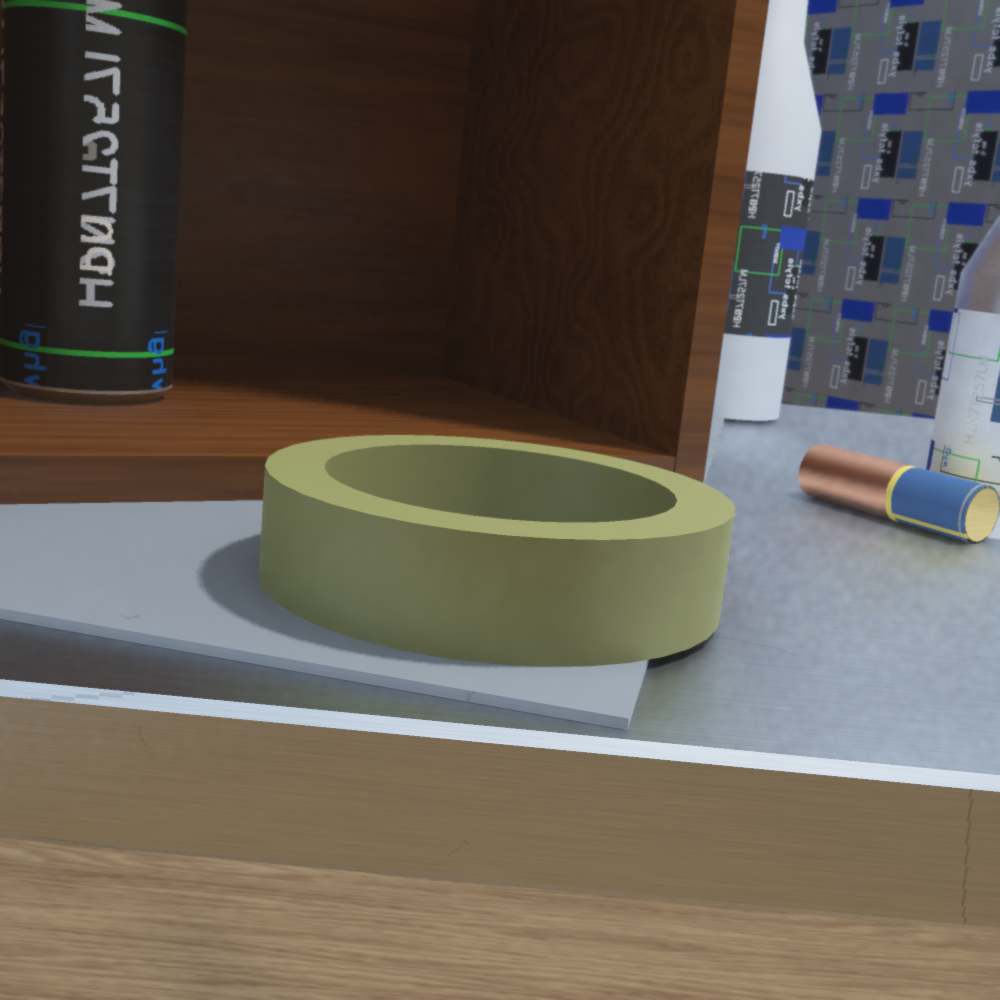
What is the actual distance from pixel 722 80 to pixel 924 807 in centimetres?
24.2

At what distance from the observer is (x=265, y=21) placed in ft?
1.529

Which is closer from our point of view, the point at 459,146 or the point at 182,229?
the point at 182,229

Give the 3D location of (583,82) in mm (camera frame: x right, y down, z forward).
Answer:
(30, -148, 431)

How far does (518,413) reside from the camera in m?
0.447

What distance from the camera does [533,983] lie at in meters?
1.336

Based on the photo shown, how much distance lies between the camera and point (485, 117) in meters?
0.496

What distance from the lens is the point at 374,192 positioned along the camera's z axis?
502mm

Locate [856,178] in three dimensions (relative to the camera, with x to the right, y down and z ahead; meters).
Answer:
(1.201, -1.083, 4.095)

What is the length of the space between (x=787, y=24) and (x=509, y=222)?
0.187m

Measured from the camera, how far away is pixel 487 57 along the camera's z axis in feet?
1.621

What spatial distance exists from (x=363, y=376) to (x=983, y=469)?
24.8 cm

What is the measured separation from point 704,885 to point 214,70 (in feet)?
1.227

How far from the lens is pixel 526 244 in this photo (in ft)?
1.537

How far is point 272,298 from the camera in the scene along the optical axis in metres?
0.493

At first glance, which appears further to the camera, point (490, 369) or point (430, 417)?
point (490, 369)

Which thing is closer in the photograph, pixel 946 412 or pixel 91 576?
pixel 91 576
